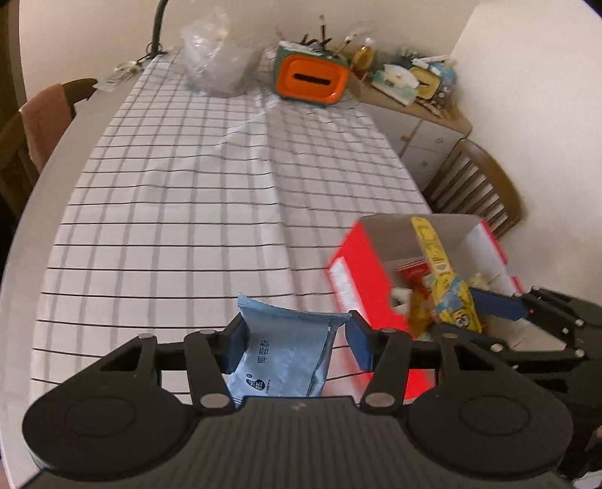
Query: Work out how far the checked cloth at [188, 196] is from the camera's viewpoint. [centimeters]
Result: 41.1 centimeters
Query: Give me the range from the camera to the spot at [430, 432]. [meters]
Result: 0.045 meters
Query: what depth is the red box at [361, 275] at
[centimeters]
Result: 32.3 centimeters
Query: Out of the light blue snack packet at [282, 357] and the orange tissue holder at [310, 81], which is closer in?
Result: the light blue snack packet
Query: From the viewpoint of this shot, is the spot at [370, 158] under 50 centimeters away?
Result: no
